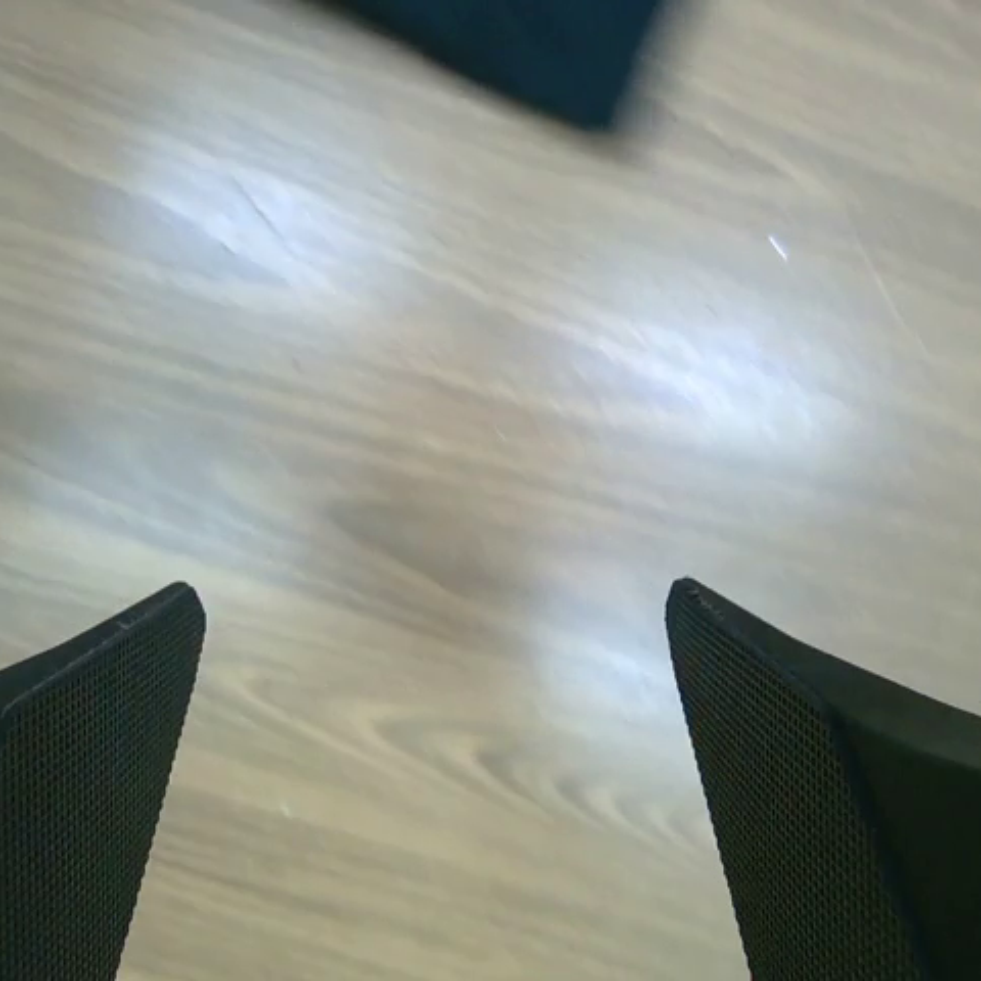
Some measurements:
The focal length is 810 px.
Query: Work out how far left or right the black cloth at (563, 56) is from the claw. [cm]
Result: 3.7 right
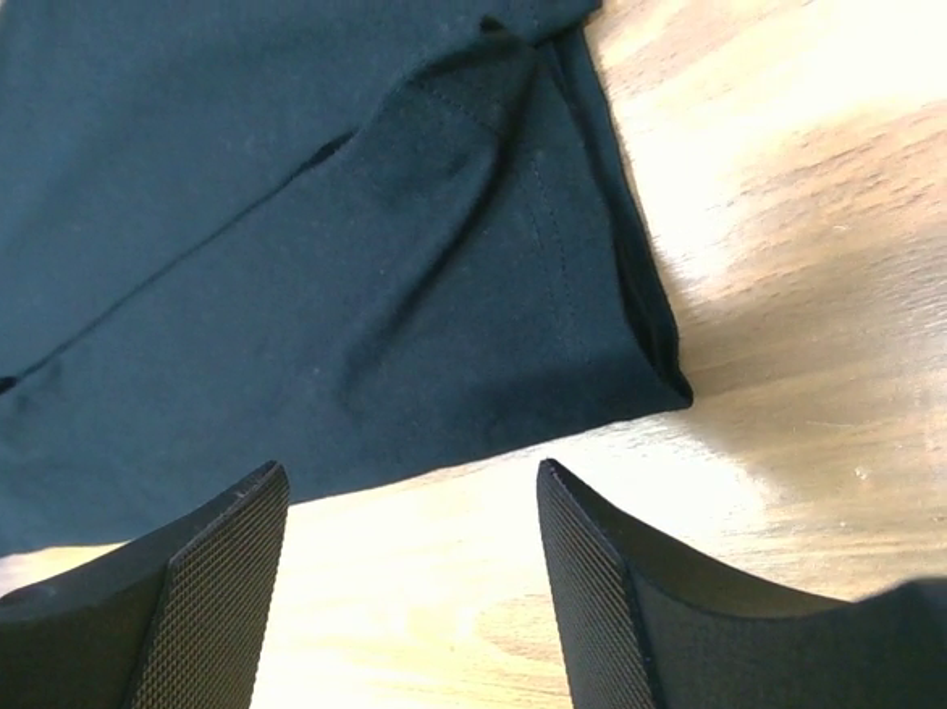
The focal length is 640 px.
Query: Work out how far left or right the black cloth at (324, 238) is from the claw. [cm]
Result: 2.9 left
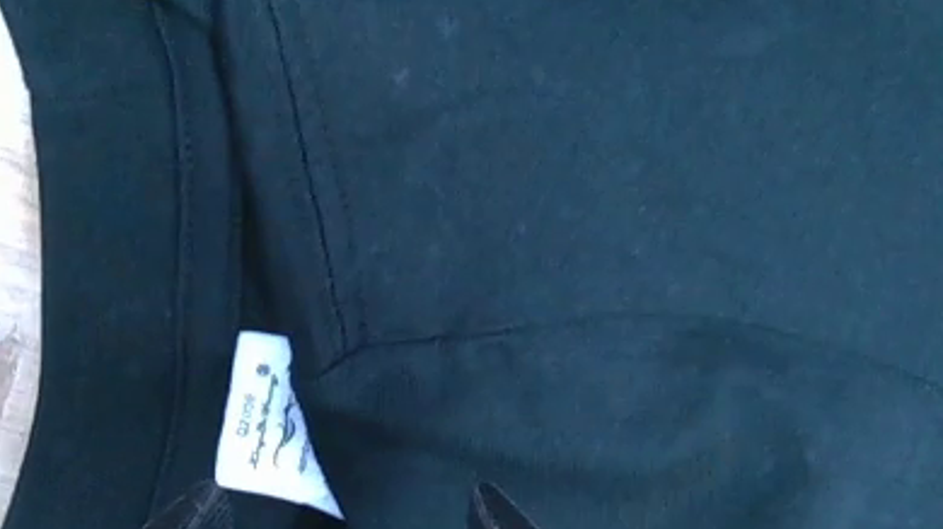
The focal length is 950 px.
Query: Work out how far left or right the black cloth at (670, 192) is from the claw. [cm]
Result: 6.0 right
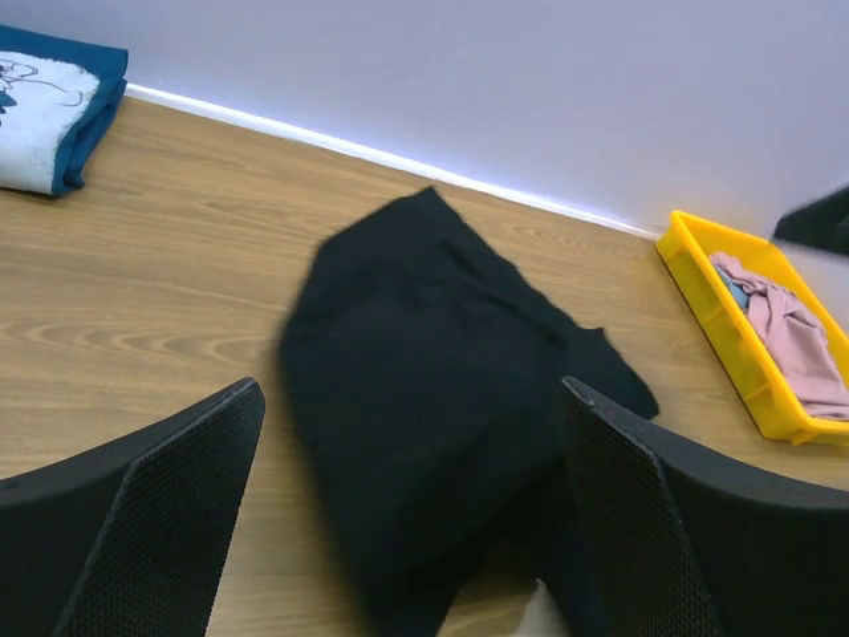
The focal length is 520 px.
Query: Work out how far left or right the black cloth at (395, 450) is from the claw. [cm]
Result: 1.6 left
